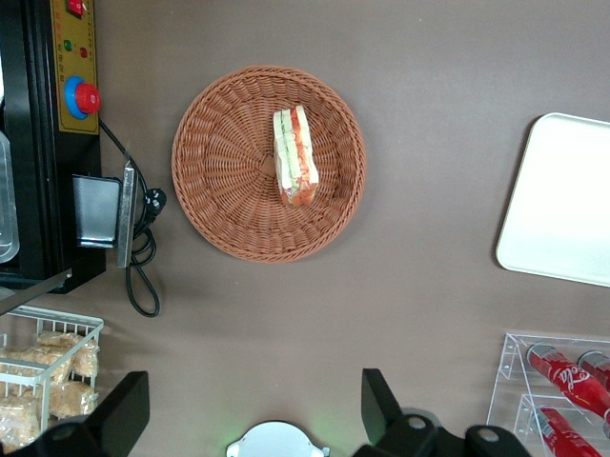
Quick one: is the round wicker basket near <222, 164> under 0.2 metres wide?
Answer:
No
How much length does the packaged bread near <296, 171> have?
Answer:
0.143 metres
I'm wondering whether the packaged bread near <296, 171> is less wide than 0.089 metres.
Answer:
Yes
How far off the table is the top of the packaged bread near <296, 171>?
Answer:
0.108 metres
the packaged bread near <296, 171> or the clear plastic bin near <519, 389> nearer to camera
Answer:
The packaged bread
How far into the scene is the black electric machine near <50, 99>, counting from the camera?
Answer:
0.467 metres
